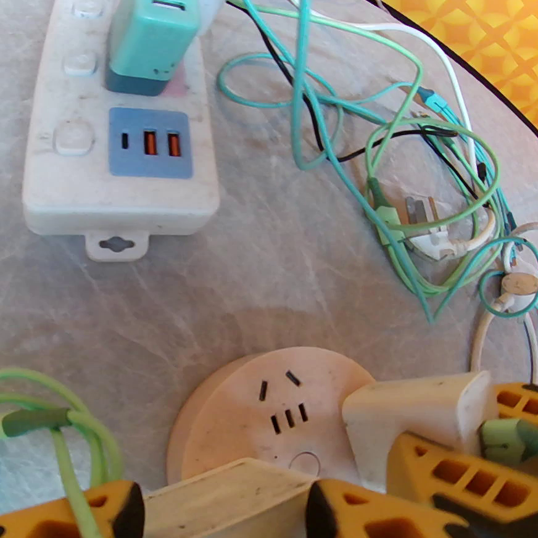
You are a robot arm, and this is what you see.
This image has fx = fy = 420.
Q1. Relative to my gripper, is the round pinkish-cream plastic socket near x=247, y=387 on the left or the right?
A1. My answer: right.

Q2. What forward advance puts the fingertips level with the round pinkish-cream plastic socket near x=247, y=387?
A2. About 0.054 m, forward only.

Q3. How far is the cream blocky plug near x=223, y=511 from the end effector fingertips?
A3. Something like 0.013 m.

